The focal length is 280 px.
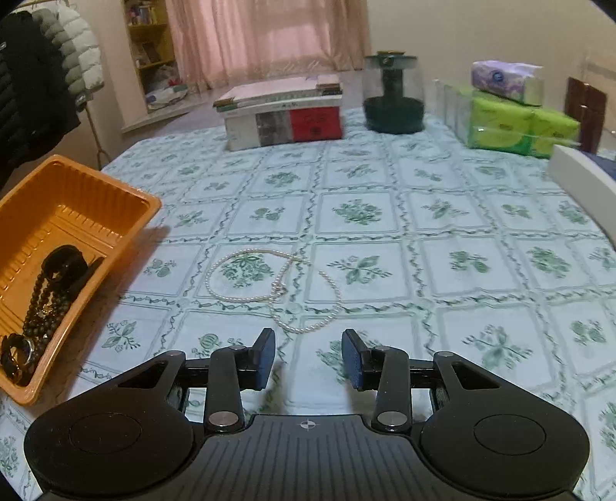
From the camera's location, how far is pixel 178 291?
24.7 centimetres

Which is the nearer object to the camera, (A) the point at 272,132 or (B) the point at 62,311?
(B) the point at 62,311

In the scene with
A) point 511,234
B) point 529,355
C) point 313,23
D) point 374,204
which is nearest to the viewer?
point 529,355

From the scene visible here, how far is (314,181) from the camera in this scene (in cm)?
36.0

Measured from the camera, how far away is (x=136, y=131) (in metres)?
1.367

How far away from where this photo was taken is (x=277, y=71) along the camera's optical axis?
1705mm

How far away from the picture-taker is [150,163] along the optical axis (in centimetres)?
54.9

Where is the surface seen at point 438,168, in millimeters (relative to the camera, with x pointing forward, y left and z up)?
(351, -180, 134)

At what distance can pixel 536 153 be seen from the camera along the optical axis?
0.379 metres

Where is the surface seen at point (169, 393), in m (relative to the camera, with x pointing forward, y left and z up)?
(0.064, 0.036, -0.034)

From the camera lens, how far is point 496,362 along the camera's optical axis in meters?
0.152

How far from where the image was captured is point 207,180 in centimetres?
41.9

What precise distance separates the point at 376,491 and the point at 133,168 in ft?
2.340

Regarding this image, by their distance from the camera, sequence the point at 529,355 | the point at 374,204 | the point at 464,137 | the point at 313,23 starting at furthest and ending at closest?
the point at 313,23
the point at 464,137
the point at 374,204
the point at 529,355

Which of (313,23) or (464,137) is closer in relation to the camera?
(464,137)

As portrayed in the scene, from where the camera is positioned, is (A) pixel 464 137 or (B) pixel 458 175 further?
(A) pixel 464 137

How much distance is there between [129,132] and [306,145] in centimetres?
153.4

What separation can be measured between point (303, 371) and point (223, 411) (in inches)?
4.89

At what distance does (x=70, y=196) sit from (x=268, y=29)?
1967mm

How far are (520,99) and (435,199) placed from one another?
34.6 cm

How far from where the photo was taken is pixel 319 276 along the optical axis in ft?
0.787

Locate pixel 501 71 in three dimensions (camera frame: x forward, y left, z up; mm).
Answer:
(357, -370, 372)

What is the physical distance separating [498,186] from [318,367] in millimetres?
317
